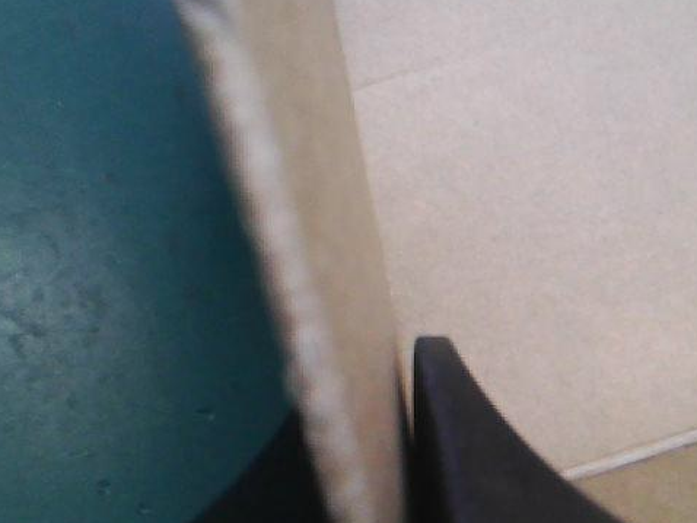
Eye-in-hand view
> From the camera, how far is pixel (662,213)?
6.6 inches
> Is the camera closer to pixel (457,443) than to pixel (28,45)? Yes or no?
yes
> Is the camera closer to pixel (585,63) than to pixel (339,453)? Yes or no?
no
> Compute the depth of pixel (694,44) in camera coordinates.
6.3 inches
